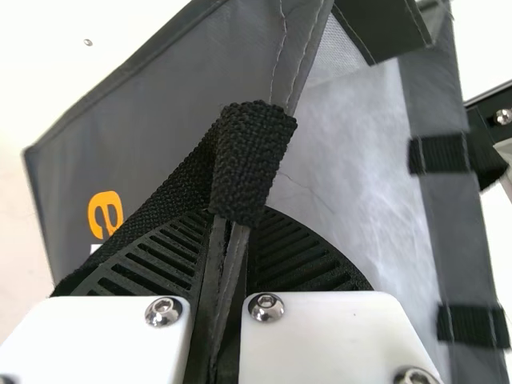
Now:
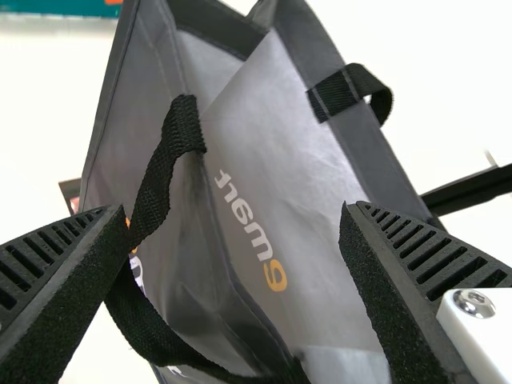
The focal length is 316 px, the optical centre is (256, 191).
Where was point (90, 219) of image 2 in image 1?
on the gripper
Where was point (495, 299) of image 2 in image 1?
on the gripper
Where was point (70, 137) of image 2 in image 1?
out of view
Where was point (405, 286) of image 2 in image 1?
on the gripper
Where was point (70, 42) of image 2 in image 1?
out of view
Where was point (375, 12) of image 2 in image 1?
out of view
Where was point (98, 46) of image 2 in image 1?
out of view
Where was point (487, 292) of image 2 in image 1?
on the gripper
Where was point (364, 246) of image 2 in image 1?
on the gripper
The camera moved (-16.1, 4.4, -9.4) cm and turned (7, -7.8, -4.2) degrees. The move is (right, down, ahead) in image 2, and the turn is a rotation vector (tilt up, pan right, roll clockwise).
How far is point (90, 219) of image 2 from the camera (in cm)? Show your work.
Match in image 1: it moves with the camera, so can't triangulate
Depth ≈ 10.2 cm
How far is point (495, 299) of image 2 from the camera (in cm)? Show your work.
Match in image 1: it moves with the camera, so can't triangulate
Depth ≈ 6.1 cm
